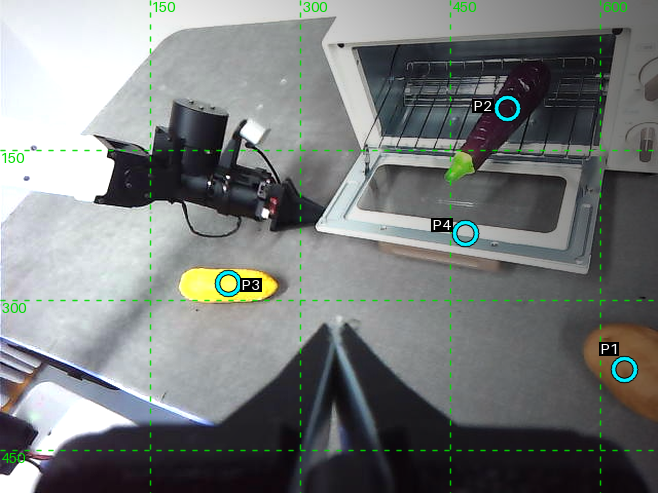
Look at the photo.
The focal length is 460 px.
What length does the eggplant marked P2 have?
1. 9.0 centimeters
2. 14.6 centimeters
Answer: 2
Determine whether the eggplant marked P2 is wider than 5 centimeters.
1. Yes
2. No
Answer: 2
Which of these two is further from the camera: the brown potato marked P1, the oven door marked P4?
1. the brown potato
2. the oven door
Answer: 2
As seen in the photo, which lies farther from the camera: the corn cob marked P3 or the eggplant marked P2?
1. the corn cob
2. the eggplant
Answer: 1
